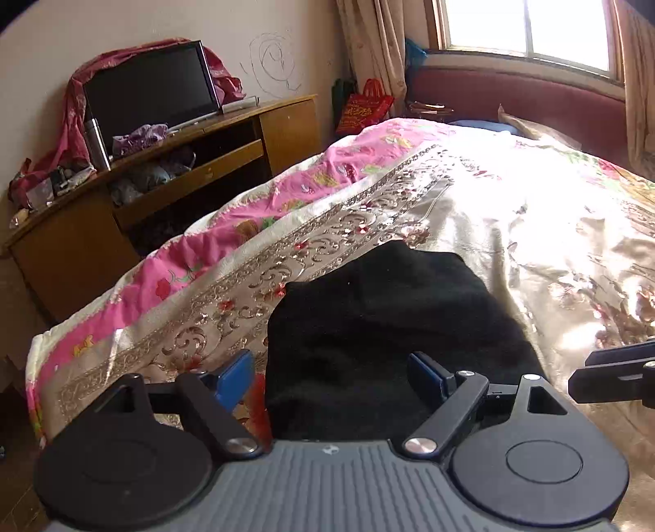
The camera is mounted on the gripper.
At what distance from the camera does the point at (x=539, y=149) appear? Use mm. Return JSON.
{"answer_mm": 780}
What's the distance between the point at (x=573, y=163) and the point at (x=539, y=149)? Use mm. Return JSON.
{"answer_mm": 136}
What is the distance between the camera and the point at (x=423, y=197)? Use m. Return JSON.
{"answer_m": 0.538}
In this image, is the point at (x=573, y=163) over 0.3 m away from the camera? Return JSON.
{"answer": true}
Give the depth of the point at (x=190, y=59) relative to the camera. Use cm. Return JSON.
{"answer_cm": 100.7}
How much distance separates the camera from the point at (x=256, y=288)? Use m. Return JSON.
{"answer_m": 0.401}
